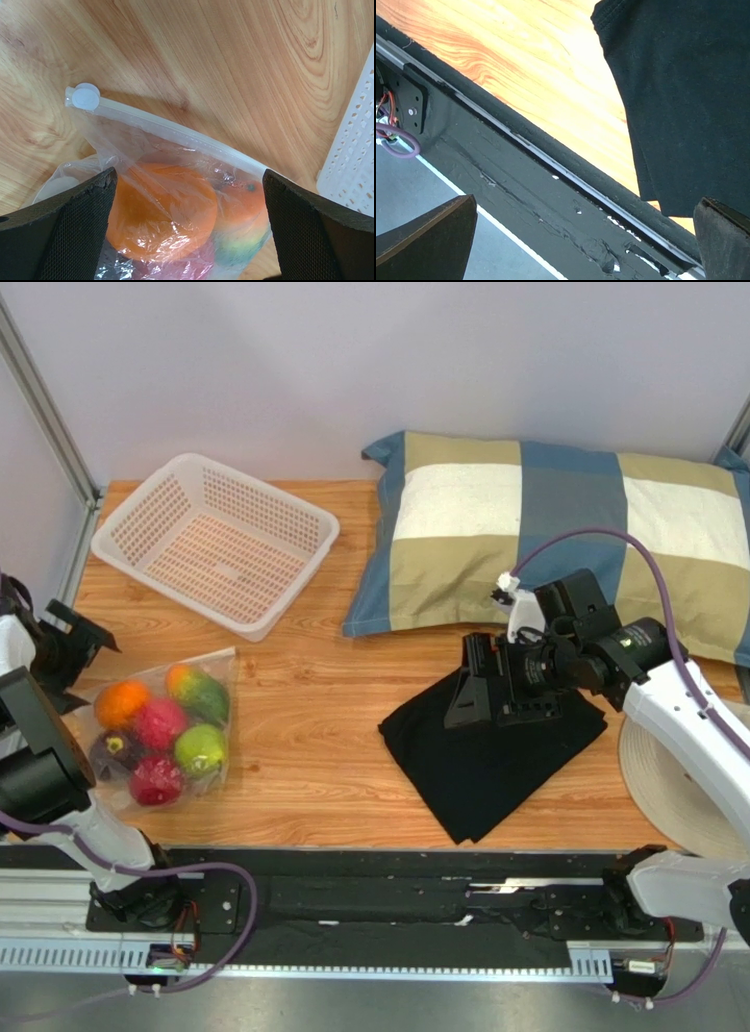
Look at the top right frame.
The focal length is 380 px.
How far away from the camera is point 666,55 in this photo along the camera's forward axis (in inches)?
10.50

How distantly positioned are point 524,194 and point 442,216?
0.316 m

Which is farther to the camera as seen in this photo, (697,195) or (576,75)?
(576,75)

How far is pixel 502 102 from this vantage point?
0.410 metres

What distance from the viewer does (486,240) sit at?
51.3 cm

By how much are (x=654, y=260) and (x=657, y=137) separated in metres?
0.131

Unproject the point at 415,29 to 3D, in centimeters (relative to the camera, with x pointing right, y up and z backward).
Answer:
(-17.3, 13.0, -45.8)

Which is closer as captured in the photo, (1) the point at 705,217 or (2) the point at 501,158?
(1) the point at 705,217

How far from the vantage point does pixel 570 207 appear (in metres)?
0.397

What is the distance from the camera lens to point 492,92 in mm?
414

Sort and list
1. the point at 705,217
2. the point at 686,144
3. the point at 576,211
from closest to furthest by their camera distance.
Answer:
the point at 705,217 → the point at 686,144 → the point at 576,211

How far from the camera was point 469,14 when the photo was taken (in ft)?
1.297

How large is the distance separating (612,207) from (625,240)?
3.7cm

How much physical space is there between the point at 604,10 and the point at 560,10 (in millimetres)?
70

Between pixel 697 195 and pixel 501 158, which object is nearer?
pixel 697 195

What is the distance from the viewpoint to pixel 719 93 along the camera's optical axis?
25.5 cm

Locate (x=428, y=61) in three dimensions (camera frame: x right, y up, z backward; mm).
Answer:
(-162, 95, -469)

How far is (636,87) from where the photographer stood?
0.957 ft

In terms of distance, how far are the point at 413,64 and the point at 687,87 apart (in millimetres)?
361

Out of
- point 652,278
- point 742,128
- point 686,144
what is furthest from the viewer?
point 652,278

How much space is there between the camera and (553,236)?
0.427m

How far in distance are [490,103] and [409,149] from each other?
19.1 cm

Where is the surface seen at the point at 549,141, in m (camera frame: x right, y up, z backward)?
(-0.013, -0.002, -0.391)
